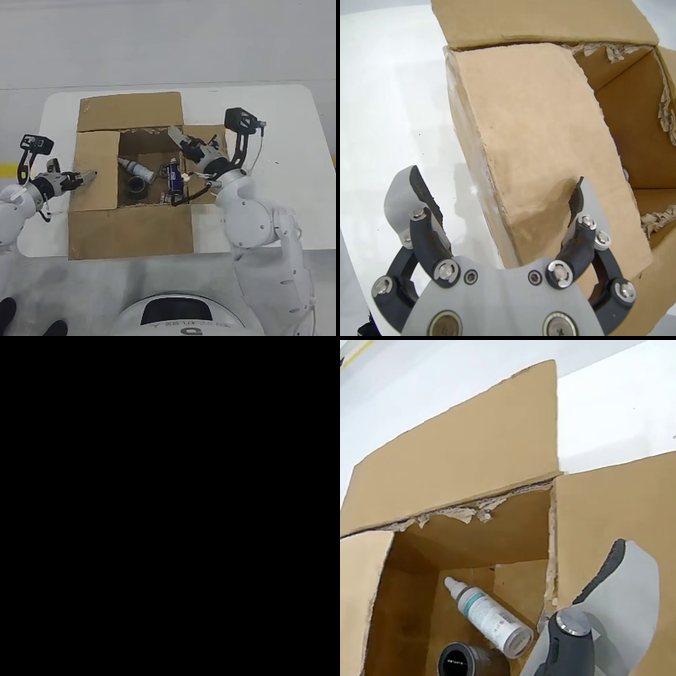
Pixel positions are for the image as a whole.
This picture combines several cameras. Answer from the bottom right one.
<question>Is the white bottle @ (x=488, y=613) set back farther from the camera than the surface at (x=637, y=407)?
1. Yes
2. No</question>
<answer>2.</answer>
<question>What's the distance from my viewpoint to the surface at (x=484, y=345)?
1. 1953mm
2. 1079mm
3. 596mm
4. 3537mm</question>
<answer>1.</answer>
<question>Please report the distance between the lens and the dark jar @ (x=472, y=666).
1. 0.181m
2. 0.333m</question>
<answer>2.</answer>
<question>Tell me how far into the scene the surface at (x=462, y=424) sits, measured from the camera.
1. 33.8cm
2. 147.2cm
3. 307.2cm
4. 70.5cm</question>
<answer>1.</answer>
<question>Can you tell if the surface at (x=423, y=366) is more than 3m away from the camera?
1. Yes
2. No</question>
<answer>2.</answer>
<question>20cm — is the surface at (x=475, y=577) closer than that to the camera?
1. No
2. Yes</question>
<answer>1.</answer>
